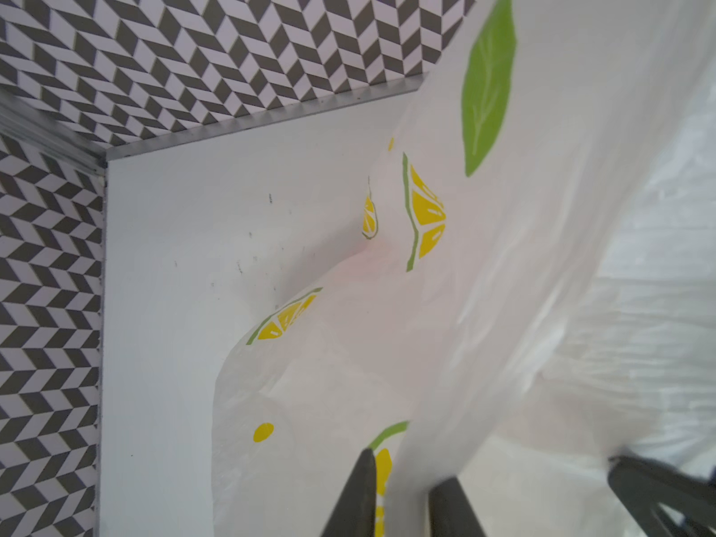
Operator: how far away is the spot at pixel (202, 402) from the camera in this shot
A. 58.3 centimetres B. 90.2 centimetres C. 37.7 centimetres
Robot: C
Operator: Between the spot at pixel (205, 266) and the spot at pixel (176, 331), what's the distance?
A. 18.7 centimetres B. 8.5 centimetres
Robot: B
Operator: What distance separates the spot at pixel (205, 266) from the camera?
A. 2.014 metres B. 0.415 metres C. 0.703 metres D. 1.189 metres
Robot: B
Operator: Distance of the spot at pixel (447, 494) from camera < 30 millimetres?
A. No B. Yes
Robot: A
